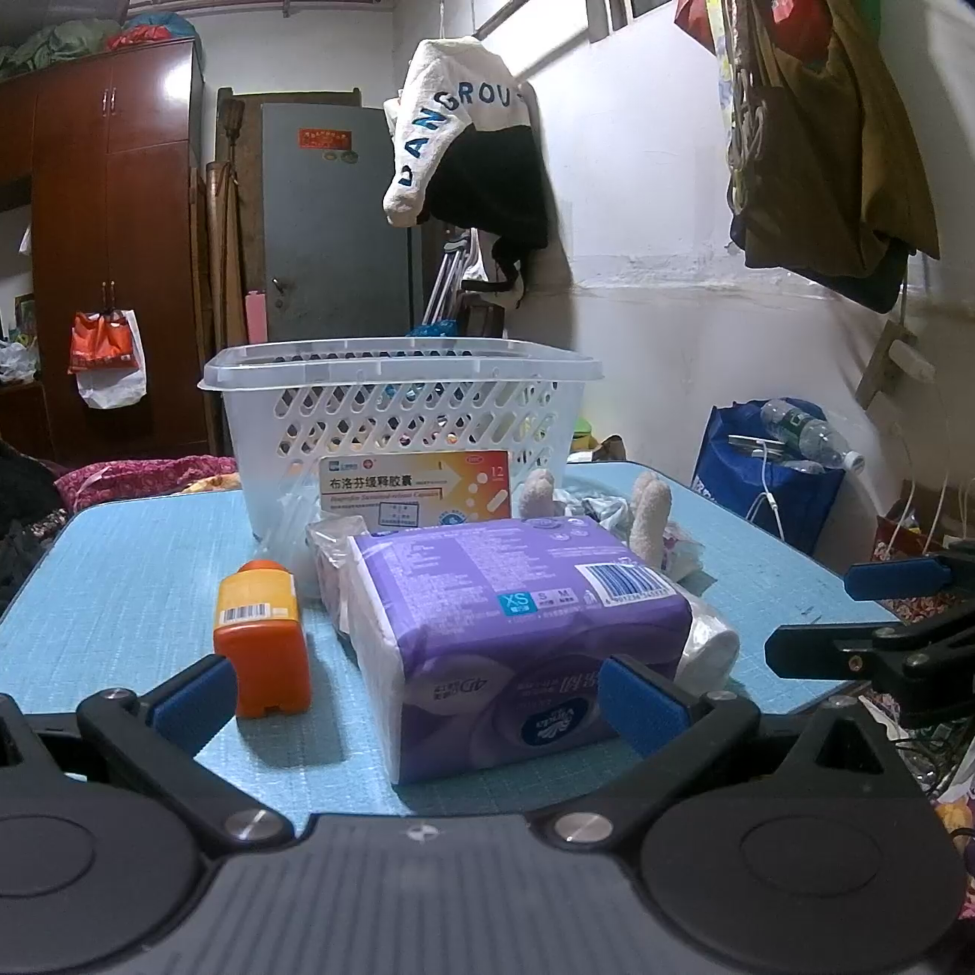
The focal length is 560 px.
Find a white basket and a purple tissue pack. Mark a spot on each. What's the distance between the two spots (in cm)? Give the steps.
White basket: pixel (399, 406), depth ≈ 35.8 cm
Purple tissue pack: pixel (511, 638), depth ≈ 18.1 cm
Difference across the image ≈ 12.5 cm
Depth difference = 35.8 - 18.1 = 17.7 cm
Distance = √(difference across the image² + depth difference²) = √(12.5² + 17.7²) = 21.7 cm
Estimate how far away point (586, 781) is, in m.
0.201
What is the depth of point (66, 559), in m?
0.368
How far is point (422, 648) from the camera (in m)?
0.174
